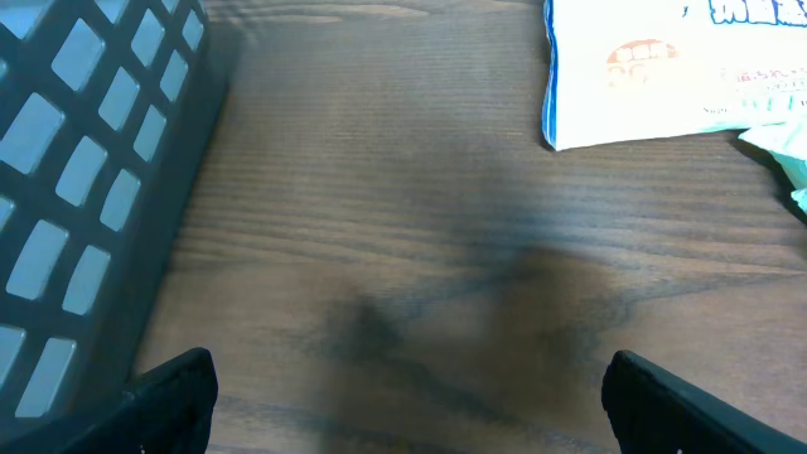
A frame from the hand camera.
Q1. Robot, how far forward along the tool axis is the grey basket at (114, 92) from your fingertips? [centimetres]
A1. 10.0 cm

Q2. Before approaching the grey basket at (114, 92), how far must I move horizontally and vertically to be lined up? [centimetres]
A2. left: 11.7 cm / up: 4.9 cm

